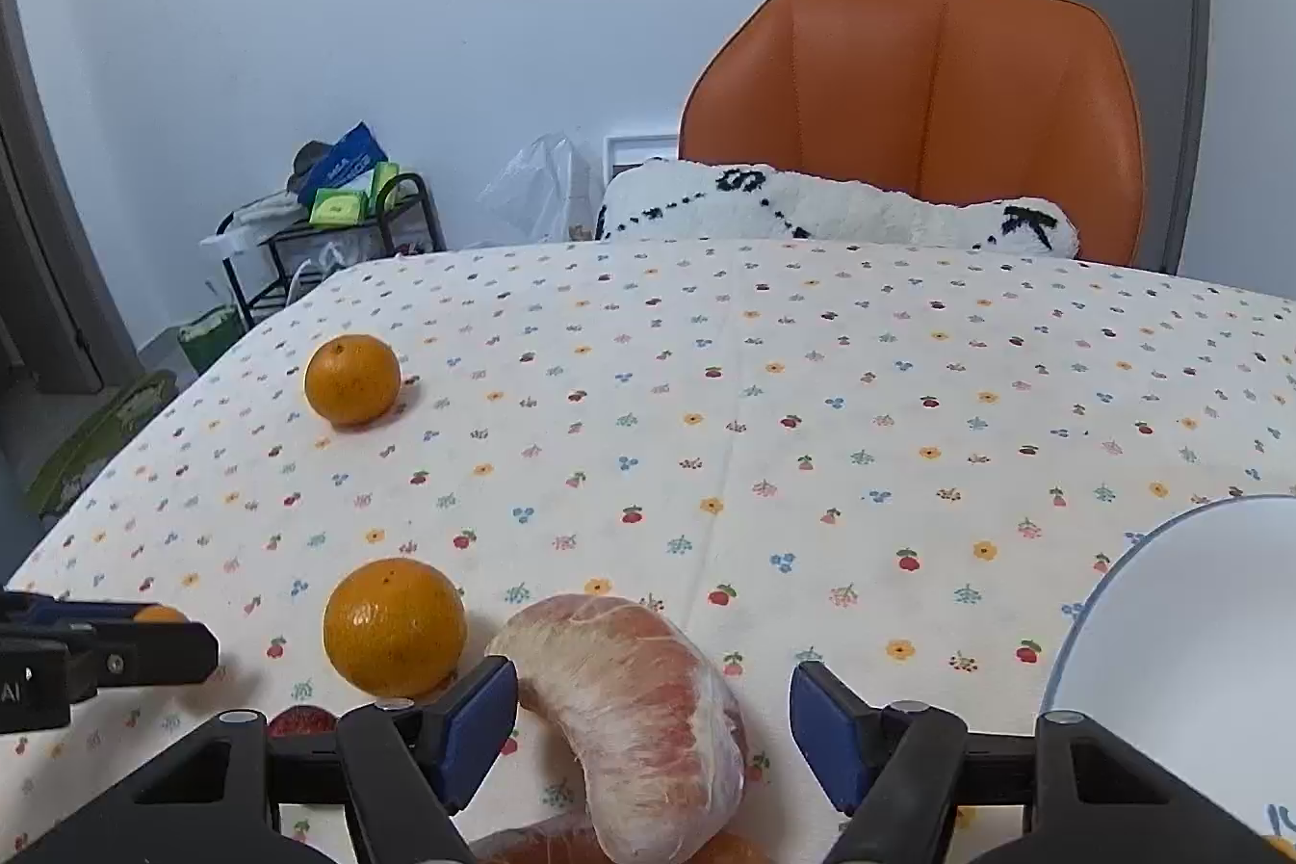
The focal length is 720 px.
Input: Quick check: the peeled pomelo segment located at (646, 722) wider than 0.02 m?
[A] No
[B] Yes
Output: B
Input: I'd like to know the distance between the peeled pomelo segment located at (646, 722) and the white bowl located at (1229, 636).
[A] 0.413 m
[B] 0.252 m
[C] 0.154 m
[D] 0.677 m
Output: C
